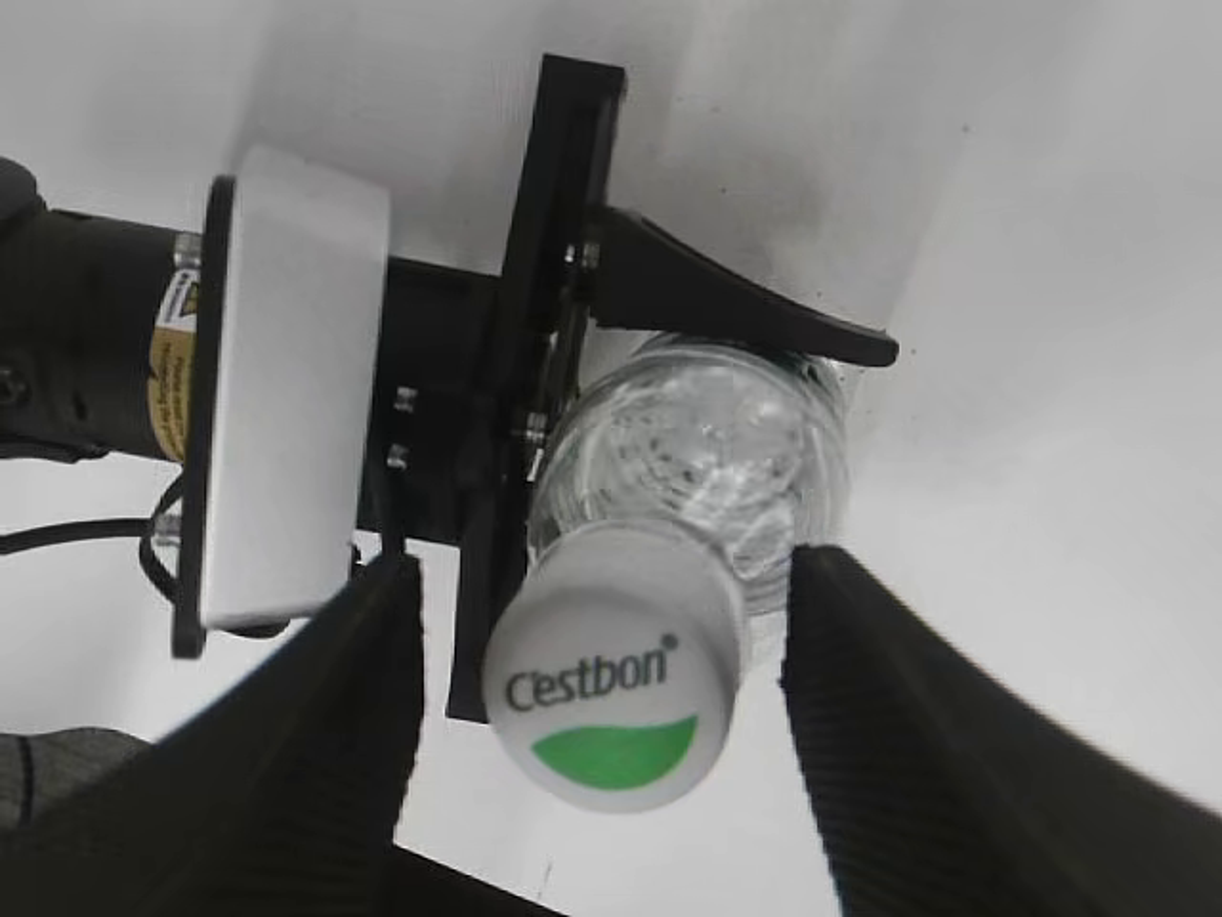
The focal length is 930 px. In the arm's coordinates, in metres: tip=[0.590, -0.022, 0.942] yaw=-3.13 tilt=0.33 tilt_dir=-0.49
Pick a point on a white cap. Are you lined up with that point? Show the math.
White cap: at (613, 669)
Where the gripper would land: (606, 619)
Error right in the picture ≈ 0.003 m
Error up in the picture ≈ -0.001 m
Picture right, in the arm's axes = (cos(yaw), sin(yaw)) = (cos(-3.13), sin(-3.13)) = (-1.000, -0.012)
Picture up, in the arm's axes = (-sin(yaw), cos(yaw)) = (0.012, -1.000)
Move = error right × picture right + error up × picture up = 0.003 × (-1.000, -0.012) + (-0.001) × (0.012, -1.000) = (-0.003, 0.001) m
Target = tip + move = (0.590, -0.022) + (-0.003, 0.001) = (0.587, -0.021) m
Distance to move = √((-0.003)² + 0.001²) = 0.003 m
Lined up (within 0.02 m)? 0.003 < 0.02, so yes
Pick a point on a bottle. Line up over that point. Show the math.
Bottle: at (697, 449)
Where the gripper would land: (606, 619)
Error right in the picture ≈ 0.002 m
Error up in the picture ≈ 0.008 m
Picture right, in the arm's axes = (cos(yaw), sin(yaw)) = (cos(-3.13), sin(-3.13)) = (-1.000, -0.012)
Picture up, in the arm's axes = (-sin(yaw), cos(yaw)) = (0.012, -1.000)
Move = error right × picture right + error up × picture up = 0.002 × (-1.000, -0.012) + 0.008 × (0.012, -1.000) = (-0.002, -0.008) m
Target = tip + move = (0.590, -0.022) + (-0.002, -0.008) = (0.588, -0.030) m
Distance to move = √((-0.002)² + (-0.008)²) = 0.008 m
Lined up before moving (within 0.02 m)? 0.008 < 0.02, so yes
